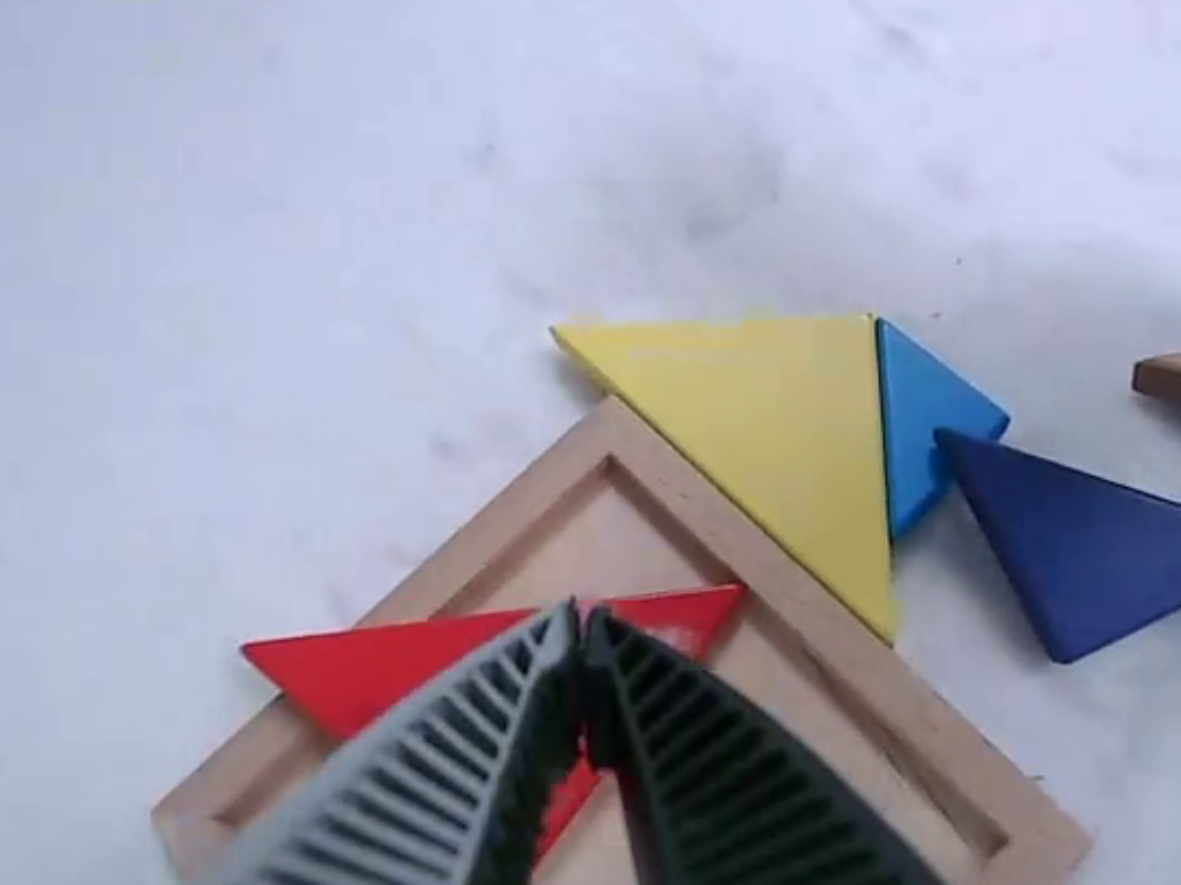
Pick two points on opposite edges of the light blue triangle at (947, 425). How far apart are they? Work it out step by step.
Actual size ~ 2.3 cm
Edges: (884, 430), (1009, 422)
Apparent size = sqrt((1009 - 884)**2 + (430 - 422)**2) = 125 px
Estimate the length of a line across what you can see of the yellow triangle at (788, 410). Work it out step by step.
Actual size ~ 4.5 cm
Edges: (719, 488), (871, 318)
Apparent size = sqrt((871 - 719)**2 + (488 - 318)**2) = 228 px
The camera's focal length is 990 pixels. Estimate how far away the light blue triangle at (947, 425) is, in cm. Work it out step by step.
Depth = focal length * actual size / apparent size = 990 * 2.3 / 125 = 18.2 cm
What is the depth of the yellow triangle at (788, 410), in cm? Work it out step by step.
Depth = focal length * actual size / apparent size = 990 * 4.5 / 228 = 19.5 cm
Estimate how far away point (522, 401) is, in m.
0.21
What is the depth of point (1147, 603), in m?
0.17
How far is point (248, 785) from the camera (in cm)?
18.7
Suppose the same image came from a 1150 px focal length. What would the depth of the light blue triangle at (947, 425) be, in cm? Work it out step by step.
Depth = focal length * actual size / apparent size = 1150 * 2.3 / 125 = 21.2 cm
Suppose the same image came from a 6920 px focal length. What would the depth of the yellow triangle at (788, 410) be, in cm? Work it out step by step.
Depth = focal length * actual size / apparent size = 6920 * 4.5 / 228 = 136.6 cm
